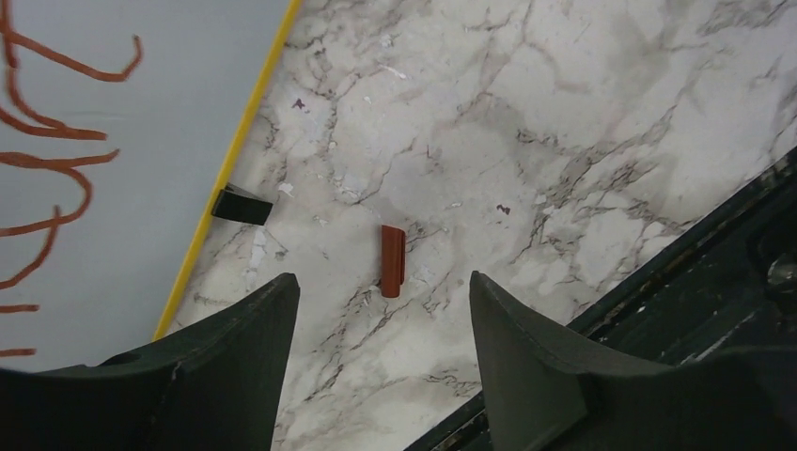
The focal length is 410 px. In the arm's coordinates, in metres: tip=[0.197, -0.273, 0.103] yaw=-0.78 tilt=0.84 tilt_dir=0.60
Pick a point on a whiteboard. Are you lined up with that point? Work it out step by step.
Whiteboard: at (131, 72)
Where the gripper would land, going straight down: (356, 254)
Error right in the image ~ -0.087 m
Error up in the image ~ 0.075 m
Image right, in the arm's axes = (cos(yaw), sin(yaw)) = (cos(-0.78), sin(-0.78)) = (0.711, -0.703)
Image up, in the arm's axes = (-sin(yaw), cos(yaw)) = (0.703, 0.711)
Move = error right * image right + error up * image up = -0.087 * (0.711, -0.703) + 0.075 * (0.703, 0.711) = (-0.009, 0.114) m
New position = tip + move = (0.197, -0.273) + (-0.009, 0.114) = (0.188, -0.159) m
Distance to move = sqrt((-0.009)**2 + 0.114**2) = 0.114 m
Lined up (within 0.02 m)? 0.114 >= 0.02, so no
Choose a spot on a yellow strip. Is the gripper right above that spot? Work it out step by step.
Yellow strip: at (239, 141)
Where the gripper would land, going straight down: (356, 254)
Error right in the image ~ -0.058 m
Error up in the image ~ 0.059 m
Image right, in the arm's axes = (cos(yaw), sin(yaw)) = (cos(-0.78), sin(-0.78)) = (0.711, -0.703)
Image up, in the arm's axes = (-sin(yaw), cos(yaw)) = (0.703, 0.711)
Move = error right * image right + error up * image up = -0.058 * (0.711, -0.703) + 0.059 * (0.703, 0.711) = (0.000, 0.083) m
New position = tip + move = (0.197, -0.273) + (0.000, 0.083) = (0.197, -0.190) m
Distance to move = sqrt(0.000**2 + 0.083**2) = 0.083 m
Lined up (within 0.02 m)? 0.083 >= 0.02, so no
